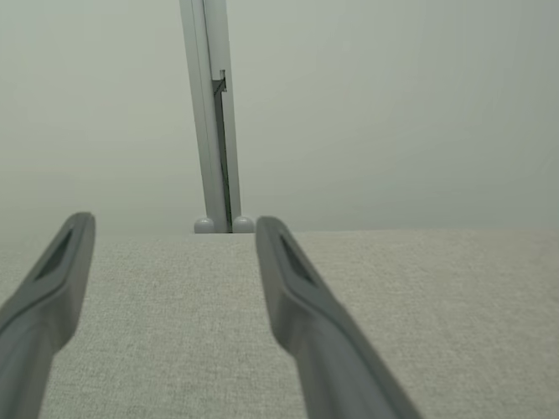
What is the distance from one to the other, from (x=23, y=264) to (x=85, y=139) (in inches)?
13.54

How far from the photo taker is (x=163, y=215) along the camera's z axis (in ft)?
2.417

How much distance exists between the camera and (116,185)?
0.709 meters

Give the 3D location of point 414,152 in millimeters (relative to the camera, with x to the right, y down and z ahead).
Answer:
(202, -89, 695)

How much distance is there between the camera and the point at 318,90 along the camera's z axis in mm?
650

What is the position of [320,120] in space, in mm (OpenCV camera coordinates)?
(61, -139, 669)

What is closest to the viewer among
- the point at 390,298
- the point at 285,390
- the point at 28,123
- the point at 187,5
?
the point at 285,390

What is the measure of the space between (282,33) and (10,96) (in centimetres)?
47.4

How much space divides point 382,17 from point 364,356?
62.4cm

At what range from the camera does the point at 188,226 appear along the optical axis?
0.746 m

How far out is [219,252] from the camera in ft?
1.342

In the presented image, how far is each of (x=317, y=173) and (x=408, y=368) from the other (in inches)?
18.17

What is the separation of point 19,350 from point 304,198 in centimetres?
67.2

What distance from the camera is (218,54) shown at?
623 millimetres

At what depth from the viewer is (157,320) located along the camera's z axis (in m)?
0.302

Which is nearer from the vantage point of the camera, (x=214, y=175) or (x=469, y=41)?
(x=469, y=41)

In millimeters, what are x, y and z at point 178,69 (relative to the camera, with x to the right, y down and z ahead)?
(-156, -222, 628)

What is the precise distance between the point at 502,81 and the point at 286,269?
66.9 cm

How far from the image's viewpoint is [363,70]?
0.639 meters

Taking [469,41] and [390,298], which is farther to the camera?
[469,41]

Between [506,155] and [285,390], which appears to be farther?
[506,155]

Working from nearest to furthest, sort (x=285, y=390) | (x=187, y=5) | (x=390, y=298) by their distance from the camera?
(x=285, y=390)
(x=390, y=298)
(x=187, y=5)

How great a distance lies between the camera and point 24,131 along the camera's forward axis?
25.97 inches
